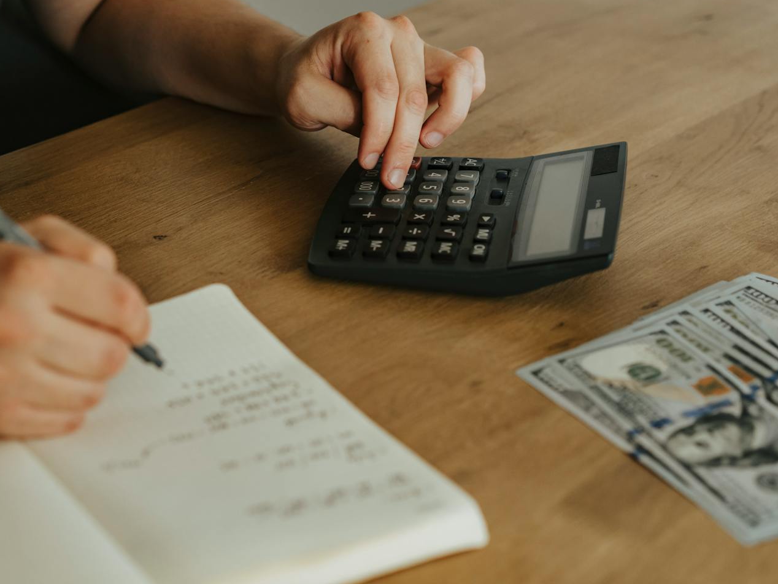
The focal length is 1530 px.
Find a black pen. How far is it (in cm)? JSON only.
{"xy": [10, 233], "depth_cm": 58.4}
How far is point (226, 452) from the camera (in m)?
0.575
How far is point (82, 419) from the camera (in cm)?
59.1
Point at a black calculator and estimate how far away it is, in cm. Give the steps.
Pixel: (475, 222)
Edges: (313, 241), (621, 206)
Size in pixels = √((621 − 313)² + (241 − 206)²) = 310 px
True size ≈ 14.2 cm
Distance = focal length × true size / size in pixels = 1530 × 14.2 / 310 = 70.1 cm
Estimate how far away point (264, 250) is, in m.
0.722
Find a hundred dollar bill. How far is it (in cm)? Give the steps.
Pixel: (596, 416)
Edges: (530, 364), (686, 484)
Size in pixels = √((686 − 530)² + (484 − 364)²) = 197 px
True size ≈ 7.9 cm
Distance = focal length × true size / size in pixels = 1530 × 7.9 / 197 = 61.4 cm
